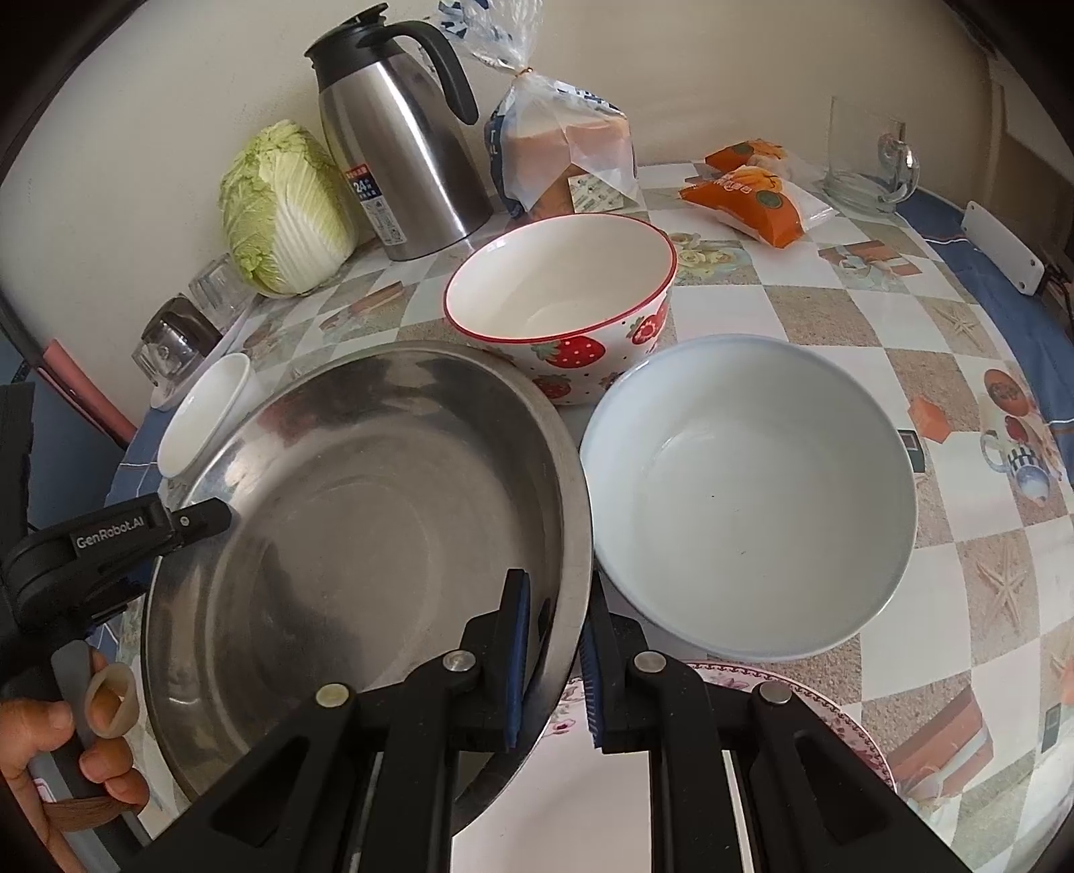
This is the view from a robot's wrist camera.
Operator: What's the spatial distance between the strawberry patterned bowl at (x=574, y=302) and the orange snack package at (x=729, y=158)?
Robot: Measured in 3D, the distance from the strawberry patterned bowl at (x=574, y=302) to the orange snack package at (x=729, y=158) is 25.5 cm.
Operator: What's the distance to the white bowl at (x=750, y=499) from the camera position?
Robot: The depth of the white bowl at (x=750, y=499) is 14.8 cm.
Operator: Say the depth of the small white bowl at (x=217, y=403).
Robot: The image puts the small white bowl at (x=217, y=403) at a depth of 26.8 cm.
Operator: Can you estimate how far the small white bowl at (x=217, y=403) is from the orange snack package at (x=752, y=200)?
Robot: A string stretched from the orange snack package at (x=752, y=200) to the small white bowl at (x=217, y=403) would measure 45.7 cm.
